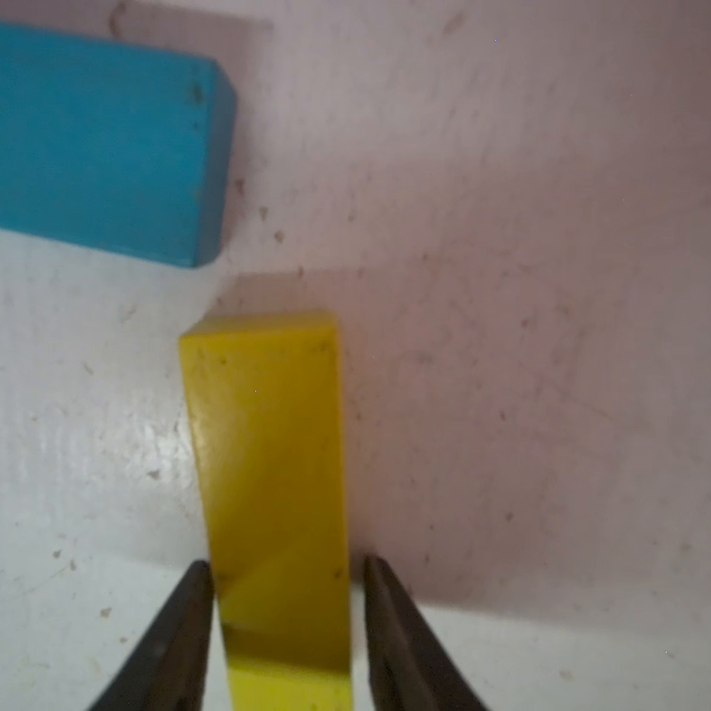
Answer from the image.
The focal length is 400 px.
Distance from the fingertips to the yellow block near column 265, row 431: 4.5 cm.
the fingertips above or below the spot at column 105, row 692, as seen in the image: Above.
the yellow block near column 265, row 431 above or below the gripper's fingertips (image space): Above.
